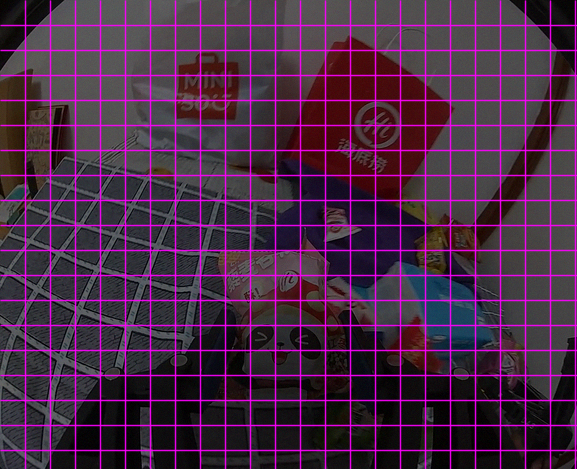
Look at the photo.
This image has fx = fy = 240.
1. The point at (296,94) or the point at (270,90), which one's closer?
The point at (270,90).
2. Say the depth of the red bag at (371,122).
Approx. 34.7 cm.
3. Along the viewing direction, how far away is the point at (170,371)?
Approx. 6.2 cm.
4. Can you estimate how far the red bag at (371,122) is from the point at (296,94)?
Approx. 16.2 cm.
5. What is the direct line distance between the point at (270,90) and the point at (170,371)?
Approx. 33.0 cm.
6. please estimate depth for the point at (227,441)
Approx. 9.1 cm.
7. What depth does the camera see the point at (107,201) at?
Approx. 18.4 cm.
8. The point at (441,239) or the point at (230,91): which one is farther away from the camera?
The point at (441,239).
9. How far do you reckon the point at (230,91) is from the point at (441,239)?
Approx. 39.9 cm.
